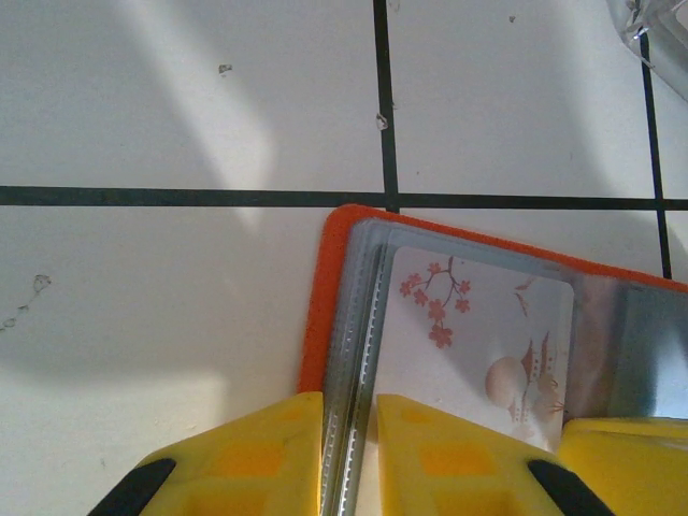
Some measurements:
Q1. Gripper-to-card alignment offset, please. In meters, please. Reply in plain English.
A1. Needs 0.032 m to the right and 0.009 m up to point at the card.

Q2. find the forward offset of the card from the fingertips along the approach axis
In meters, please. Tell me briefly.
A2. Something like 0.018 m.

